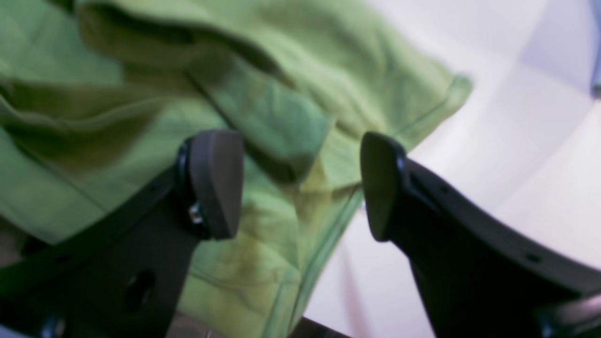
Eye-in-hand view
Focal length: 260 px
I'd like the distance from the camera to the surface at <409, 306>. I need it in cm. Round it. Just the number.
21

Tell me the distance between the camera and the surface at <164, 208>. I need it in cm. Round it. Just the number.
7

Looking at this photo, what's the depth of the surface at <181, 173> (cm)? Round it. Just the number.
8

Estimate how far from the lens the surface at <253, 285> is. I need it in cm. Round it. Just the number.
16

Please give distance of the surface at <409, 306> from the surface at <405, 63>. I need it in cm. Round it. Just the number.
19

what is distance between the surface at <164, 208> and the surface at <535, 161>
I need it in cm. Round it. Just the number.
31

Could you tell me how far apart the surface at <255, 247> and the surface at <181, 173> really are (cm)? Round it. Just the number.
10

I want to know how far the surface at <405, 63> is from the camera. I need it in cm. Round it. Just the number.
16

